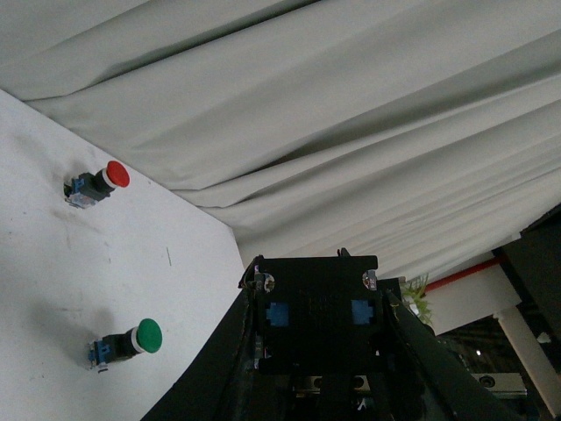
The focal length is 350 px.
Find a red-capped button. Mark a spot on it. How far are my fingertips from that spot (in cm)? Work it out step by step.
Where the fingertips would meet: pixel (311, 289), depth ≈ 10.2 cm
Red-capped button: pixel (117, 174), depth ≈ 45.3 cm
Ahead = object depth - fingertip depth = 45.3 - 10.2 = 35.1 cm
Right of the fingertips ≈ -22.2 cm
Down from the fingertips ≈ -7.4 cm
Distance = √(ahead² + right² + down²) = √(35.1² + (-22.2)² + (-7.4)²) = 42.2 cm
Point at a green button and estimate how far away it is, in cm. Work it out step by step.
Position in the image: (149, 333)
Opposite edges: (149, 318), (149, 352)
Apparent span = 352 - 318 = 34 px
Actual span ≈ 3.6 cm
Distance from the camera = focal length × actual span / apparent span = 350 × 3.6 / 34 = 37.1 cm
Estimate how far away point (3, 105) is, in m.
0.41
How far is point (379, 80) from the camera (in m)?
0.56
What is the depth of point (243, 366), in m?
0.07
